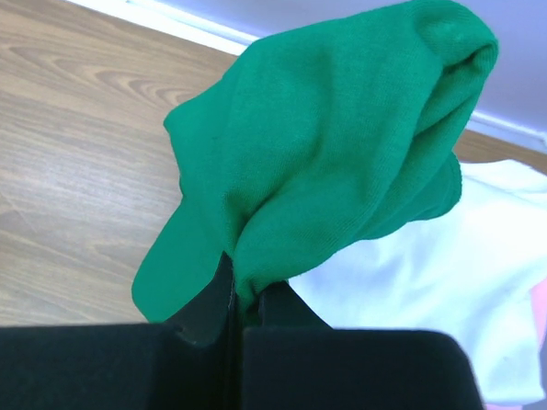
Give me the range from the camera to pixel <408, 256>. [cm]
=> roughly 30.0 centimeters
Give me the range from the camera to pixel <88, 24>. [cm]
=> roughly 37.1 centimeters
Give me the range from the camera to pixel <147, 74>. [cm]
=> roughly 37.3 centimeters
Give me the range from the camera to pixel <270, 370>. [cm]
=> roughly 3.1 centimeters
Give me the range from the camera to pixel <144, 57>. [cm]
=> roughly 37.3 centimeters
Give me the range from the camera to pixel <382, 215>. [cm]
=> roughly 11.2 centimeters
